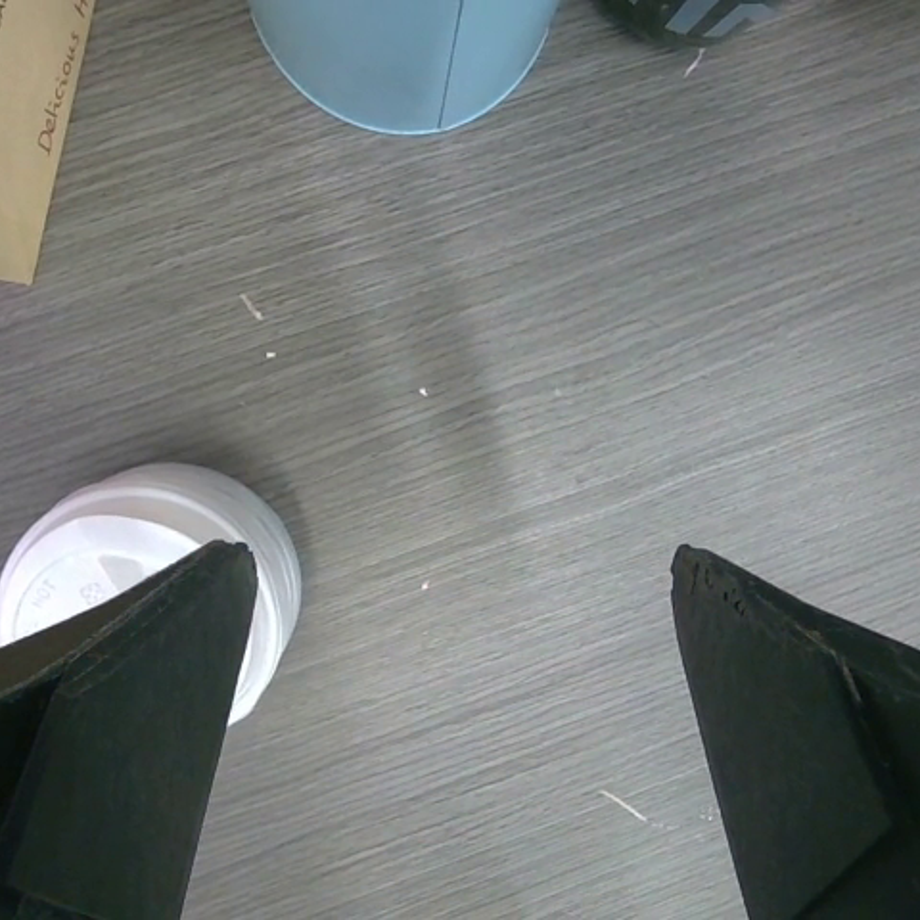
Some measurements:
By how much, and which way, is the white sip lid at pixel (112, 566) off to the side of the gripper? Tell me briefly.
Estimate: 10.8 cm to the left.

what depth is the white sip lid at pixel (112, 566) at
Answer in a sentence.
I'd estimate 22.8 cm.

